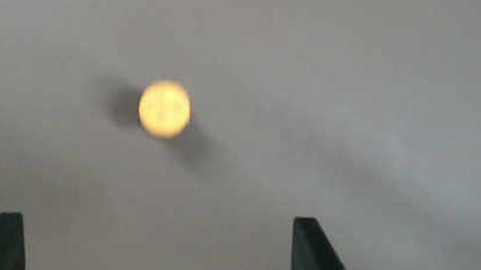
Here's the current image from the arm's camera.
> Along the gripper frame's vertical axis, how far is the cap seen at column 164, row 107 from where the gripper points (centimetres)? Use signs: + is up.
1.8
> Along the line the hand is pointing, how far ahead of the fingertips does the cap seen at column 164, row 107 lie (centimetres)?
18.1
